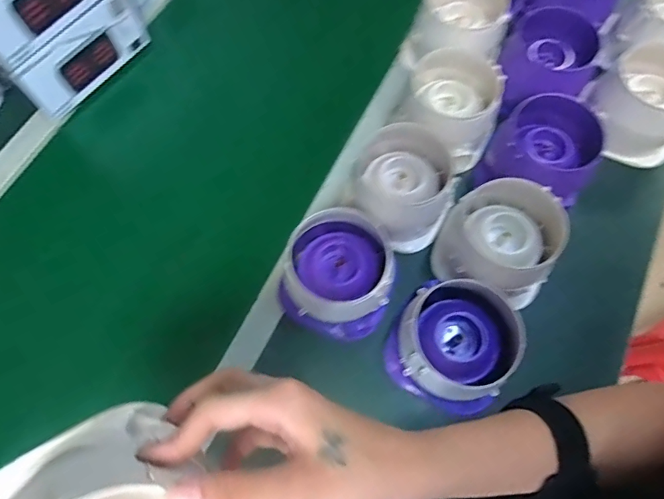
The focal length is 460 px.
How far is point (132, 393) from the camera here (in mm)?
723

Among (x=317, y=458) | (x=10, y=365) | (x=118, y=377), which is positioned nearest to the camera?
(x=317, y=458)

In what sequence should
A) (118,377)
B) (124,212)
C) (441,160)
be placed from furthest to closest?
(124,212), (118,377), (441,160)

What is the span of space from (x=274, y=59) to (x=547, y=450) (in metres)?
0.981

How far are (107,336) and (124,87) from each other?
1.377ft

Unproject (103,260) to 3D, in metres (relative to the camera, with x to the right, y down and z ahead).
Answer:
(-0.384, 0.018, 0.767)

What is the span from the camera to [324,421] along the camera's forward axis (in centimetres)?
22.4

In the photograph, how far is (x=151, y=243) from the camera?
810 mm

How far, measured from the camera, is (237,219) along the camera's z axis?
0.861 meters

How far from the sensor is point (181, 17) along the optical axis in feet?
2.682

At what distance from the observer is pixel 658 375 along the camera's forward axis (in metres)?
1.185

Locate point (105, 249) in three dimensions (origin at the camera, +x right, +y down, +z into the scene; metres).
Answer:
(-0.384, 0.001, 0.771)

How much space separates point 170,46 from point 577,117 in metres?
0.676

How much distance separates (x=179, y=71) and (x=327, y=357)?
59.1cm

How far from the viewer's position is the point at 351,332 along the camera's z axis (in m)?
0.545

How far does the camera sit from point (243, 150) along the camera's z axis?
34.48 inches

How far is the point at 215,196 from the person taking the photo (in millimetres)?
860

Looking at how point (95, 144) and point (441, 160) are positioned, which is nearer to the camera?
point (441, 160)

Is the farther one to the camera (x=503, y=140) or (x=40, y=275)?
(x=40, y=275)

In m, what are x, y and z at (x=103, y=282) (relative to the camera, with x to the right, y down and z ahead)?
(-0.380, 0.055, 0.758)

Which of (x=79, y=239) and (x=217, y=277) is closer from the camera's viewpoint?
(x=79, y=239)

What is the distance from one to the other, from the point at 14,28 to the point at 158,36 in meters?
0.271

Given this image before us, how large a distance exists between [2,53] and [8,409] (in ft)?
1.577
